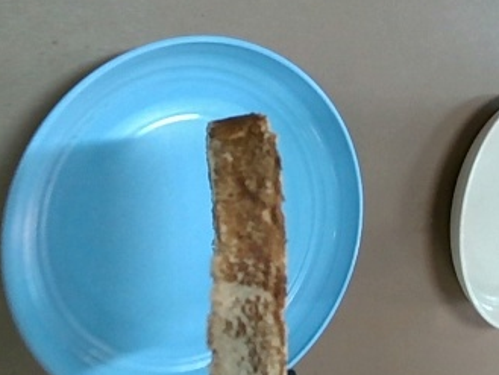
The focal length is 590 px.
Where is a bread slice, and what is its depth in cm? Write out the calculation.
Pixel: (247, 327)
Opposite edges: (208, 321), (284, 321)
Size in the image = 284 - 208 = 76 px
Physical size ≈ 1.6 cm
Depth = focal length × physical size / size in the image = 590 × 1.6 / 76 = 12.4 cm
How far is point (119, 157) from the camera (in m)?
0.294
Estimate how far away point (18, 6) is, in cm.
26.5
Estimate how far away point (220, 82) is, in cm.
31.5
